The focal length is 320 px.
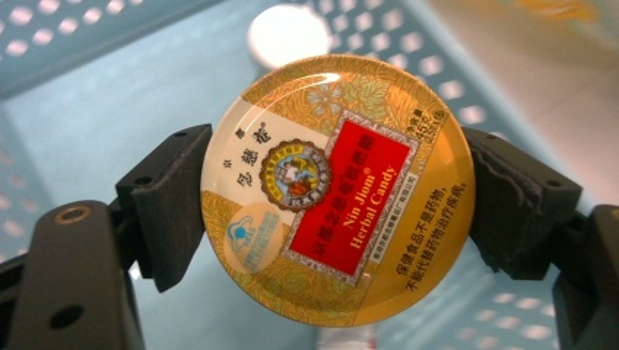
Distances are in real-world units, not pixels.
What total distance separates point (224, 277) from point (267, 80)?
140mm

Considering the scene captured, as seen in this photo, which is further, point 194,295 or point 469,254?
point 469,254

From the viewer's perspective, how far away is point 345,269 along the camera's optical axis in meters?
0.072

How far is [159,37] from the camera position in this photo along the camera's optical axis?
0.702 feet

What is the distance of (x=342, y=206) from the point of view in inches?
2.78

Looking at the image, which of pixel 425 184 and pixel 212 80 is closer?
pixel 425 184

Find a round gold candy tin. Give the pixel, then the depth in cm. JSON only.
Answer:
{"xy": [336, 191], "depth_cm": 7.1}

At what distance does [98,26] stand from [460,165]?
9.10 inches

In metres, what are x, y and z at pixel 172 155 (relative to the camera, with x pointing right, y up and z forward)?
(-0.032, 0.005, 0.074)

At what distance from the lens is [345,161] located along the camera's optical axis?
7.0cm

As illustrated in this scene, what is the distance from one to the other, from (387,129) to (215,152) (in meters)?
0.039

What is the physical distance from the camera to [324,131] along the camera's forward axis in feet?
0.231

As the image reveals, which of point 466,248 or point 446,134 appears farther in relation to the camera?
point 466,248

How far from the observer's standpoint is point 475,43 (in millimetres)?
241

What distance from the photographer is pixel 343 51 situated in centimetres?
20.1

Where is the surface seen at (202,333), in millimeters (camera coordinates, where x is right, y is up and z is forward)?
(-58, -85, 170)

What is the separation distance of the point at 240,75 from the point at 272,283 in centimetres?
17.1

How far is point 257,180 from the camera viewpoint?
0.234 ft
